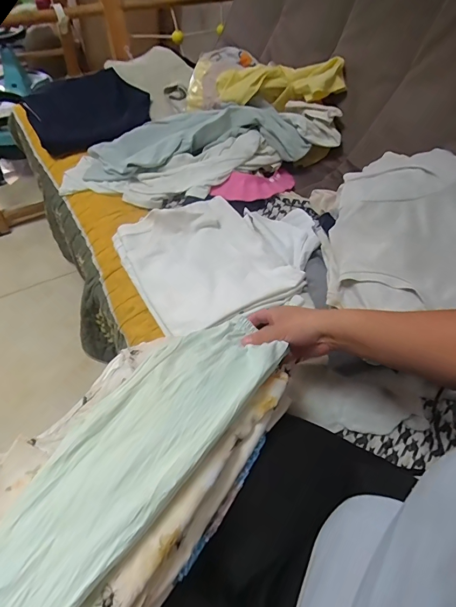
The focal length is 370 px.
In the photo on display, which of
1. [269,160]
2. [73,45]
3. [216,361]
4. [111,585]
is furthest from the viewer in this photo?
[73,45]

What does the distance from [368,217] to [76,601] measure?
561mm

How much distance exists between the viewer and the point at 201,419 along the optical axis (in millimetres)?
360

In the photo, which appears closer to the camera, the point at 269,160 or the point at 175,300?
the point at 175,300

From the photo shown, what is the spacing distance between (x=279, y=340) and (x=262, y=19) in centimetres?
108.4

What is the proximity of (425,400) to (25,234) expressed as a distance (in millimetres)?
1319

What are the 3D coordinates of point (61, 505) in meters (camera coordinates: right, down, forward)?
(-0.140, 0.171, 0.314)

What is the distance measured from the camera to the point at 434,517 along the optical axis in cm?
22.1

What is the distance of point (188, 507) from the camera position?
0.333 m

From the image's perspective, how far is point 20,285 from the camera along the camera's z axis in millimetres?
1199

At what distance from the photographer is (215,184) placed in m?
0.838

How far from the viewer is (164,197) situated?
0.814 meters

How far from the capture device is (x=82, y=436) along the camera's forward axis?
0.362 metres

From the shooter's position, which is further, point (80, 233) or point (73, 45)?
point (73, 45)

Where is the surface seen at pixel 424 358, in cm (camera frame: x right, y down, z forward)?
(20.9, 5.9, 39.8)

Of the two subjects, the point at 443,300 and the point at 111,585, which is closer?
the point at 111,585

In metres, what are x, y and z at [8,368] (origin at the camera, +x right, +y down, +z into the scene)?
(-0.622, 0.186, 1.058)

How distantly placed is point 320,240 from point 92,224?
46.8 centimetres

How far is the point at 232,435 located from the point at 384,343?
195mm

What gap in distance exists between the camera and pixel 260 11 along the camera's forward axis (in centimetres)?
107.7

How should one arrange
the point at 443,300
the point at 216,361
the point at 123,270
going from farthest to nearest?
the point at 123,270
the point at 443,300
the point at 216,361

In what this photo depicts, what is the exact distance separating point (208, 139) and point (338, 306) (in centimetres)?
57.1

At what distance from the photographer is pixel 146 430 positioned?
0.355 m
